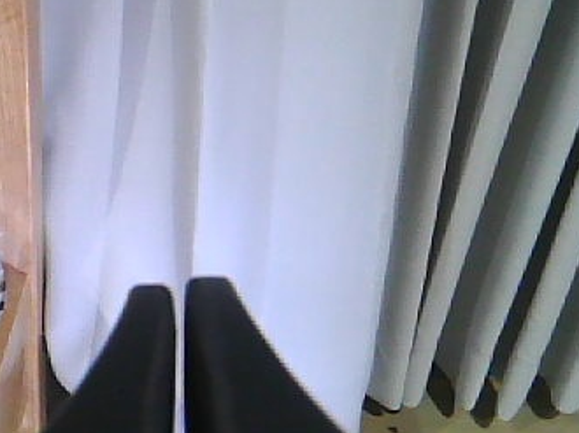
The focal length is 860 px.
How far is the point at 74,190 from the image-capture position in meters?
0.97

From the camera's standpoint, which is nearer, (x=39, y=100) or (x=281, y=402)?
(x=281, y=402)

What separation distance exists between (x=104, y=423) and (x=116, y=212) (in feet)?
3.04

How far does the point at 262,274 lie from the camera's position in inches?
41.07

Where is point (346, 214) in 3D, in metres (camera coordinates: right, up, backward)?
(0.064, 0.002, -1.017)

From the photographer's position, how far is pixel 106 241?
100.3 cm

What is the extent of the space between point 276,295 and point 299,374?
111 millimetres

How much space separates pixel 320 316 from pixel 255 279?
3.67 inches

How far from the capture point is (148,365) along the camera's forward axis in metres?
0.10

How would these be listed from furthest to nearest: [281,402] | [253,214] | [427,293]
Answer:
[427,293] → [253,214] → [281,402]

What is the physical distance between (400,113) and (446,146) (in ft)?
0.52

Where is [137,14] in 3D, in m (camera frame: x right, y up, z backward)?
(-0.161, 0.216, -0.911)

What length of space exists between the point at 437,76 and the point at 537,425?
0.65m

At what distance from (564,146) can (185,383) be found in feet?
3.56

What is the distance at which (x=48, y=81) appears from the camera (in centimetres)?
91.2

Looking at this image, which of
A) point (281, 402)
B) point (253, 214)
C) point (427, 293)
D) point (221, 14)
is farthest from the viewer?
point (427, 293)

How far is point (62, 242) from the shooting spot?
3.591 feet

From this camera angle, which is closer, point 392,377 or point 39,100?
point 39,100

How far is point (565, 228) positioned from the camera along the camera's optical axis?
3.909 ft

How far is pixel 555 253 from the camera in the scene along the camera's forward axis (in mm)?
1213

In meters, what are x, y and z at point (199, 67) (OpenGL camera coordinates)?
(-0.090, 0.150, -0.870)

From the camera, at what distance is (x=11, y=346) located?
915 mm
